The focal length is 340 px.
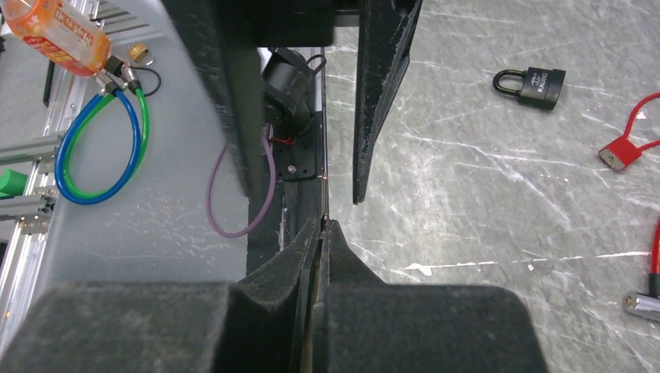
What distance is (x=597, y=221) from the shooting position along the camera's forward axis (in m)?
0.417

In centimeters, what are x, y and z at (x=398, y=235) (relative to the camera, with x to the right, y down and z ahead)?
(8.6, 7.0, 46.3)

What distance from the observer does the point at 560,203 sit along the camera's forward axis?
1.420 ft

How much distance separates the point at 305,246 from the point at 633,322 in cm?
45.8

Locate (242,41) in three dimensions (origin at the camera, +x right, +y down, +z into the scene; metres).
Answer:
(-0.038, -0.059, 0.138)

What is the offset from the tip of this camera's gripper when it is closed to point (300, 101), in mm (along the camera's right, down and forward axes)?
(-42, -129, 298)

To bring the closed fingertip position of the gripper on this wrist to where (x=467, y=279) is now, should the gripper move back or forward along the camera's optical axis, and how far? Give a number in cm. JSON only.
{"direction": "forward", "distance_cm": 27.7}

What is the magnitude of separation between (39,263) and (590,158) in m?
0.876

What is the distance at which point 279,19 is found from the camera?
5.92 inches

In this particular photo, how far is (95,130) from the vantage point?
2.115 ft

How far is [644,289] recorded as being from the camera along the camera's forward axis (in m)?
0.385

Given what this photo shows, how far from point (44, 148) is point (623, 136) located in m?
0.946

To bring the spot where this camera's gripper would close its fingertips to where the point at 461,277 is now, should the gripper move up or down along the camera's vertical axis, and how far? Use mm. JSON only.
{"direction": "down", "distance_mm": 100}

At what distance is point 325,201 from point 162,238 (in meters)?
0.271

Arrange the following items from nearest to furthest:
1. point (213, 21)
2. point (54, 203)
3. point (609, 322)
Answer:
point (213, 21) → point (609, 322) → point (54, 203)

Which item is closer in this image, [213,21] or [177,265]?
[213,21]

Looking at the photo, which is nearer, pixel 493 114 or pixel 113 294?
pixel 113 294

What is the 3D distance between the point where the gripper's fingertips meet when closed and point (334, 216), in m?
0.344

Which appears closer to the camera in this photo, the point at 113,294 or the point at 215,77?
the point at 113,294

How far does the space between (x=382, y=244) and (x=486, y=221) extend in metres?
0.141

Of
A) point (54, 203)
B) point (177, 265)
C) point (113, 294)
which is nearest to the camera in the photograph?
point (113, 294)

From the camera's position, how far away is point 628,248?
1.315ft

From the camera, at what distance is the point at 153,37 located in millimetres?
703

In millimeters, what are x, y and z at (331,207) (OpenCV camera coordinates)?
(-7, 34, 497)

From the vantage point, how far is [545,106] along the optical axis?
1.537ft

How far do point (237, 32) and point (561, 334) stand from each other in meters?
0.457

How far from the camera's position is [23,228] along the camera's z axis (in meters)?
0.608
